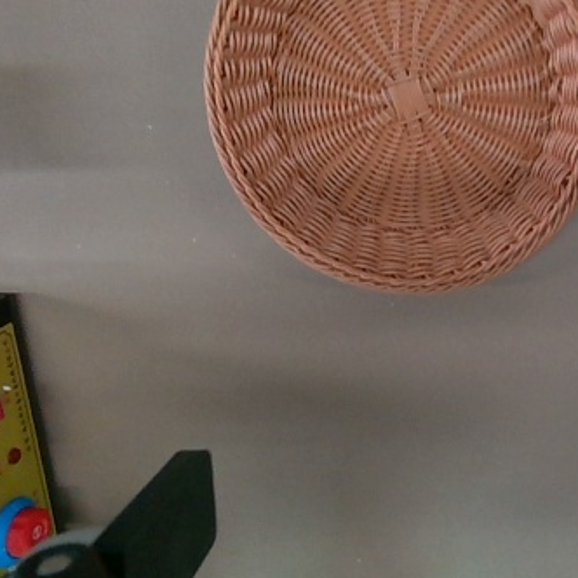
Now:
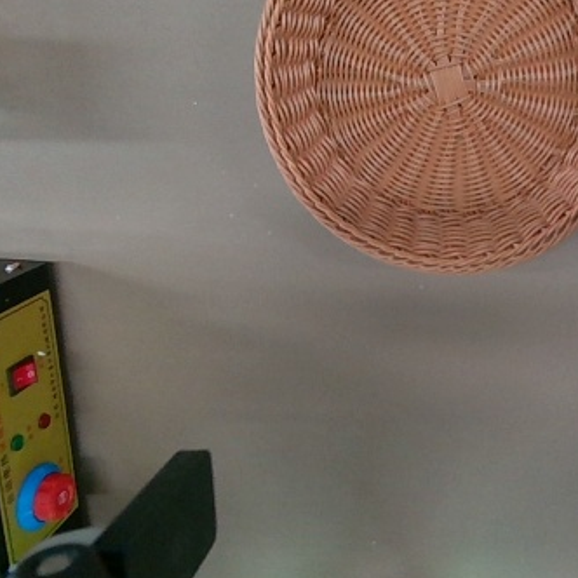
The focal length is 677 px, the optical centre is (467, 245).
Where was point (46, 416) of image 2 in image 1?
[16, 451]
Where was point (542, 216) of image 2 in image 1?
[509, 231]
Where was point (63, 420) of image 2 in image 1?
[35, 452]
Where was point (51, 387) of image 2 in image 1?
[20, 421]
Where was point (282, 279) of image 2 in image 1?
[250, 302]
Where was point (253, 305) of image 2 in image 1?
[222, 329]
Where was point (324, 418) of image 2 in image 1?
[301, 440]
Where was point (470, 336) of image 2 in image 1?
[445, 352]
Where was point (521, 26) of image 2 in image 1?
[480, 36]
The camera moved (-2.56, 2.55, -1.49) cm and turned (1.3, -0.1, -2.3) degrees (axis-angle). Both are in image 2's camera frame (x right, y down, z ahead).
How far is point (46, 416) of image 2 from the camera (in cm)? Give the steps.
In image 1: (16, 451)
Lens distortion: small
Without the rotation = (16, 451) rotated by (-1.3, 0.1, 2.3) degrees = (6, 449)
Disparity in x = 6 - 46 = -40 px
Pixels from centre = 6 - 467 = -461 px
Depth = (focal length * move right - pixels from centre * move ahead) / disparity = (677 * (-2.56) - (-461) * (-1.49)) / (-40) = (-1733.12 - 686.89) / (-40) = -2420.01 / (-40) = 60.5 cm
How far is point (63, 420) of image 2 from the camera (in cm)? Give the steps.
In image 1: (35, 452)
Lens distortion: small
Without the rotation = (35, 452) rotated by (-1.3, 0.1, 2.3) degrees = (25, 451)
Disparity in x = 25 - 63 = -38 px
Pixels from centre = 25 - 467 = -442 px
Depth = (focal length * move right - pixels from centre * move ahead) / disparity = (677 * (-2.56) - (-442) * (-1.49)) / (-38) = (-1733.12 - 658.58) / (-38) = -2391.7 / (-38) = 62.9 cm
